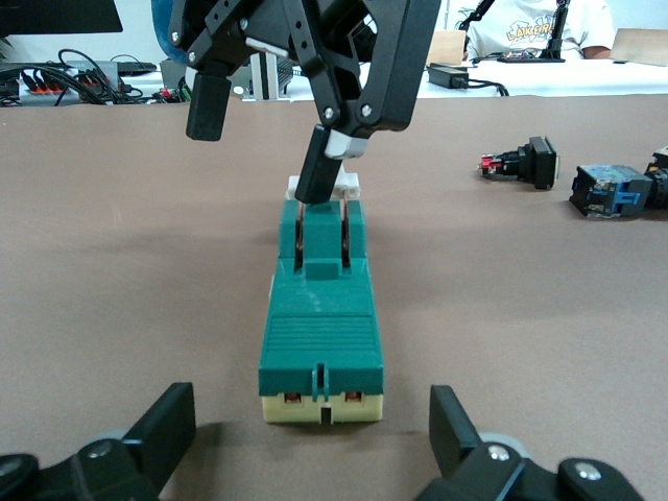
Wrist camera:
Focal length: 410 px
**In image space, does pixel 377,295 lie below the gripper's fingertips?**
nope

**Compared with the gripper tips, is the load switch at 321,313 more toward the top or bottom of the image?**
top

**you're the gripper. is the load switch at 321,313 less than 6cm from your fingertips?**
yep

